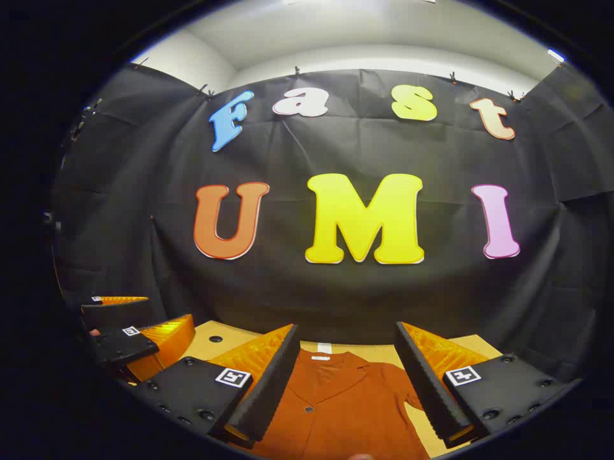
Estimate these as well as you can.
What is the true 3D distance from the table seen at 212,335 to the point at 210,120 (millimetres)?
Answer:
Around 1076mm.
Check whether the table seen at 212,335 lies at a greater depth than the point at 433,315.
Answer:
yes
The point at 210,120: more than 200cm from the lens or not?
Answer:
no
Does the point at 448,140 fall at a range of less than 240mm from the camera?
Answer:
no
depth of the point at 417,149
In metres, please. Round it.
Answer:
Maybe 0.59m.
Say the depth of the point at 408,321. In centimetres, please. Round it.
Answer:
56cm.
